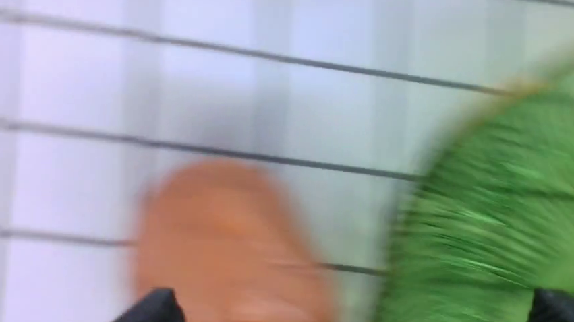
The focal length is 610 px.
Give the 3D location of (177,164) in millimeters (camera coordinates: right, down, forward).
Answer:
(-40, 1, 232)

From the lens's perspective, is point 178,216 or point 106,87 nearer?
point 178,216

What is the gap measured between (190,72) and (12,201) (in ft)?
0.25

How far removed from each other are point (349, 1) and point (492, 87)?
2.65 inches

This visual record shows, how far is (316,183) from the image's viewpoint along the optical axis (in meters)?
0.24

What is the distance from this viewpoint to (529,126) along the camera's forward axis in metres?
0.24

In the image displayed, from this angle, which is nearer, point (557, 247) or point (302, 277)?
point (302, 277)

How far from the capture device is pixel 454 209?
0.779 feet

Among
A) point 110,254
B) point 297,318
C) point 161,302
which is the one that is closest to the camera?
point 161,302

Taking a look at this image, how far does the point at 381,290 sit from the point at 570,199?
0.09 meters

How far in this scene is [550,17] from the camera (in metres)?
0.24

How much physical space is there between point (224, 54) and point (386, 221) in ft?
0.29

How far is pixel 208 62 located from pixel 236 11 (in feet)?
0.07

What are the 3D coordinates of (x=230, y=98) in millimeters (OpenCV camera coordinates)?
(-21, -24, 234)

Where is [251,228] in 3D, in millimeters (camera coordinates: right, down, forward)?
(-11, 22, 200)

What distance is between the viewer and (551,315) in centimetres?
10.0

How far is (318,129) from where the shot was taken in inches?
9.32

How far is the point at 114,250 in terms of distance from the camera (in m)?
0.23

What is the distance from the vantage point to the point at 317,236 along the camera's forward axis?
236 mm

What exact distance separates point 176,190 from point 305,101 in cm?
6.1

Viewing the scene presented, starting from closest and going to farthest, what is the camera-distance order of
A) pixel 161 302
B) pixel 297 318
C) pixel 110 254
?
pixel 161 302
pixel 297 318
pixel 110 254

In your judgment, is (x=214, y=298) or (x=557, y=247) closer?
(x=214, y=298)

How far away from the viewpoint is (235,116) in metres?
0.23
